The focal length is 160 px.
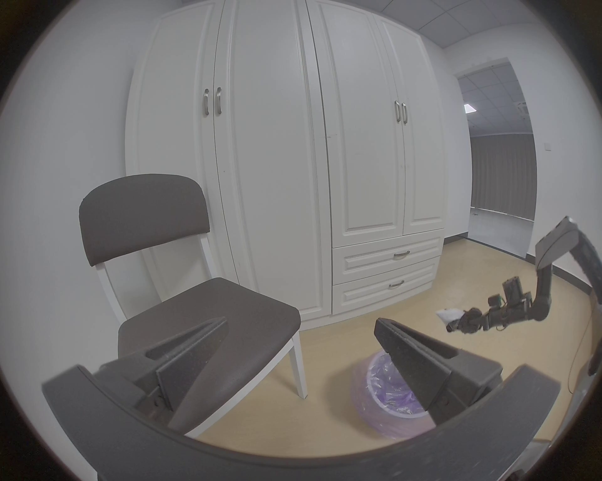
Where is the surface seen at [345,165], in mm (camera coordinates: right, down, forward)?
(172, -297, 584)

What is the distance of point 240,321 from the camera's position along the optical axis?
31.5 centimetres

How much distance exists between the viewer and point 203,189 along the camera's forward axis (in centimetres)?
50.2

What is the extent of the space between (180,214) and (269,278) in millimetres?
404

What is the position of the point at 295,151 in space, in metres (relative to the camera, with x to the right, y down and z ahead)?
(-0.019, -0.321, 0.533)

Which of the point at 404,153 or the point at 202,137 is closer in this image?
the point at 202,137

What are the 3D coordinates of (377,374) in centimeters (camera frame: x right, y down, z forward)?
(22.1, 38.0, 35.8)

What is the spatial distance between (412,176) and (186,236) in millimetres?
977

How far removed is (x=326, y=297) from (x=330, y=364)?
1.006 ft

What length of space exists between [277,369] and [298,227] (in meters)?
0.607

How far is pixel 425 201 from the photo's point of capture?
718mm

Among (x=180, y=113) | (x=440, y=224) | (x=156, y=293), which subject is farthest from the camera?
(x=440, y=224)

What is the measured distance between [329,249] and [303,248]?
0.113 meters

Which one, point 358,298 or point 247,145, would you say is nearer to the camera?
point 247,145

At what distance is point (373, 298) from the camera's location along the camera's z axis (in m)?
0.815

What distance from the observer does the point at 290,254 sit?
25.22 inches

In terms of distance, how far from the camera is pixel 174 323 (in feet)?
0.962

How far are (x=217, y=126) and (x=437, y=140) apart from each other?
1071 mm

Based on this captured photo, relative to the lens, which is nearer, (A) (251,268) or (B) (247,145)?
(B) (247,145)

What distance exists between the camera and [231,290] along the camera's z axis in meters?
0.435

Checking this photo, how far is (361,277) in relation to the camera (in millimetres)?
753

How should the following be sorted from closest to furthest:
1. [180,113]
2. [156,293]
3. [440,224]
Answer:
1. [180,113]
2. [156,293]
3. [440,224]

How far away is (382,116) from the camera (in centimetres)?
55.0
